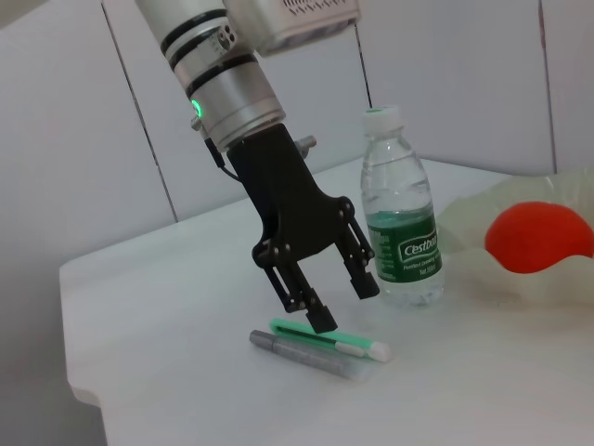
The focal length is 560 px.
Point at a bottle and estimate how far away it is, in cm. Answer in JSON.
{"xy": [394, 181], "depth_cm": 46.9}
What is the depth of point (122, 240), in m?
0.932
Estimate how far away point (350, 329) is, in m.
0.495
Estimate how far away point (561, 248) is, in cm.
45.8
